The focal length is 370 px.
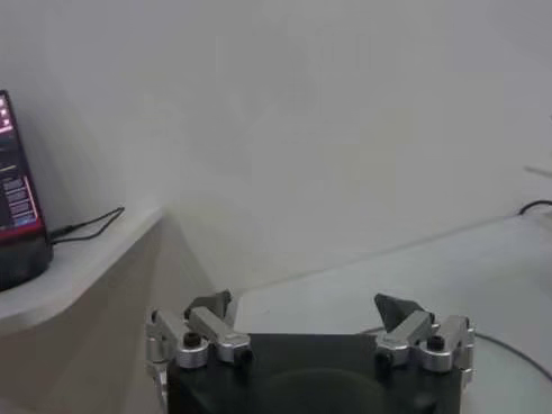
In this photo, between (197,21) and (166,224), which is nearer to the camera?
(197,21)

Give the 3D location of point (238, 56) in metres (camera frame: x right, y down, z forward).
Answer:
(-0.059, -0.240, 0.594)

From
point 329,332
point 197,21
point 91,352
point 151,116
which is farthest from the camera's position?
point 91,352

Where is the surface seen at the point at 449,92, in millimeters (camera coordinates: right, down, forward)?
(283, -186, 593)

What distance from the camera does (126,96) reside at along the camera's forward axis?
2.035ft

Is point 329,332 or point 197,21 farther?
point 197,21

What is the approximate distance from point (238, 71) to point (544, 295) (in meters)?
0.54

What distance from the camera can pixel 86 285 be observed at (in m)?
0.39

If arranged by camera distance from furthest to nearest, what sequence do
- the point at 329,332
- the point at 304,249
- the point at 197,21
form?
1. the point at 304,249
2. the point at 197,21
3. the point at 329,332

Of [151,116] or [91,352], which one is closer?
[151,116]

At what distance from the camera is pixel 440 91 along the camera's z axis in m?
0.59

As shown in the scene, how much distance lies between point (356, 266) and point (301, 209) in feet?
0.46

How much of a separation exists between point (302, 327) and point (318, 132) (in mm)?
314

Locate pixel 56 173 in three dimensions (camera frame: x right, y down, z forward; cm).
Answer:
(-38.8, -5.9, 66.5)

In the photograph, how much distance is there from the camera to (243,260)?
2.274 ft

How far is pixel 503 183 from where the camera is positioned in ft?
2.07

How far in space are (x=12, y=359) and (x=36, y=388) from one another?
0.267ft

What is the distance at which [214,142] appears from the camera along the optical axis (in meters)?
0.64

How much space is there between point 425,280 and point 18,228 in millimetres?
657

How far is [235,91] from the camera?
23.99 inches

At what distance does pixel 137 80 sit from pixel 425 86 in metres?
0.47

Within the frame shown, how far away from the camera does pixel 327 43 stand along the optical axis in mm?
581

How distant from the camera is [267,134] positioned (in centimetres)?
62.6
